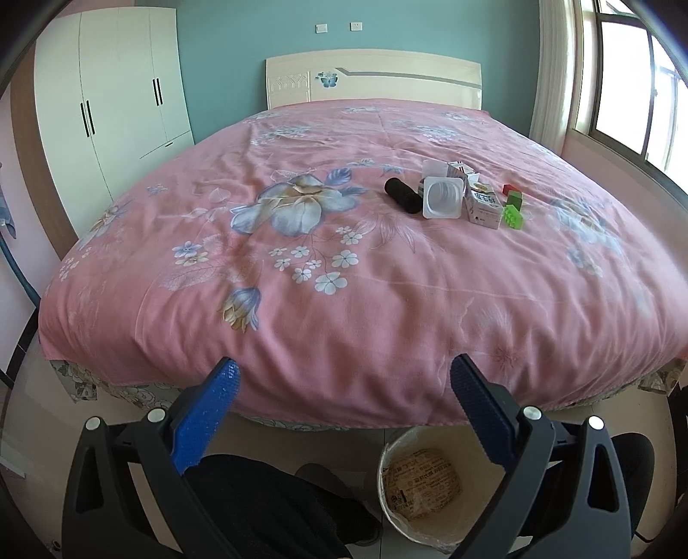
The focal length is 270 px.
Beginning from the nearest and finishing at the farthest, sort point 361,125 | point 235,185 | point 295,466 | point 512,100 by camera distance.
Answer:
1. point 235,185
2. point 295,466
3. point 361,125
4. point 512,100

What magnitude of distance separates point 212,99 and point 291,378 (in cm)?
265.4

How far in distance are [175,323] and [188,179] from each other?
52.7 cm

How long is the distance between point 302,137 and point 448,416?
90.5 centimetres

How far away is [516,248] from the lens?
12.40 inches

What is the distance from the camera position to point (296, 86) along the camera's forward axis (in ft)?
5.435

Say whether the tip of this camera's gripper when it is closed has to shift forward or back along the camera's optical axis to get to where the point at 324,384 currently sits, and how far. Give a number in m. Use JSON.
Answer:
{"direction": "forward", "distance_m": 0.112}

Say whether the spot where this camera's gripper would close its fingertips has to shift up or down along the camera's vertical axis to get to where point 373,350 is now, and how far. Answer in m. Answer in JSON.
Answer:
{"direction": "down", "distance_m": 0.026}

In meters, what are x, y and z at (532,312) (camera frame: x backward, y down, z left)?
(-0.243, 0.030, -0.209)

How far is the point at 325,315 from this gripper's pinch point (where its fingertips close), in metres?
0.125

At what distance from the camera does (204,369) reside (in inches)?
9.63

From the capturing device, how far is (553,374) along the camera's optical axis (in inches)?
9.22

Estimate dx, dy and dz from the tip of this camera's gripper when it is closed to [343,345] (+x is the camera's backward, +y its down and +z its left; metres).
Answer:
(-0.114, 0.021, 0.003)

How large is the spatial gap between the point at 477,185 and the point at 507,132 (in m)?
1.154

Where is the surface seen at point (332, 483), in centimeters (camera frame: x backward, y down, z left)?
(-50.9, 48.0, 3.5)

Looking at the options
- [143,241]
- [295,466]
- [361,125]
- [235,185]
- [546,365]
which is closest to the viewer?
[546,365]

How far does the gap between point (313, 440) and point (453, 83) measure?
2.458 metres

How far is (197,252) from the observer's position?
1.096 feet

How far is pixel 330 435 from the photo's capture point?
2.158ft

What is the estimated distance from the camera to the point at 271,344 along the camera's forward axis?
24.4 centimetres

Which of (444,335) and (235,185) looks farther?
(235,185)

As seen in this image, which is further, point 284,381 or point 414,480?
point 414,480

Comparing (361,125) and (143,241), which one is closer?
(143,241)

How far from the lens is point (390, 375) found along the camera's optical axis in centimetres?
23.9

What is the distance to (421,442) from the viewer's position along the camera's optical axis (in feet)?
1.565

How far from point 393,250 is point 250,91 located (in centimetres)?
237.5

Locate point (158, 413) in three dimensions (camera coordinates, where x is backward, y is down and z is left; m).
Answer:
(-0.063, 0.042, 0.063)
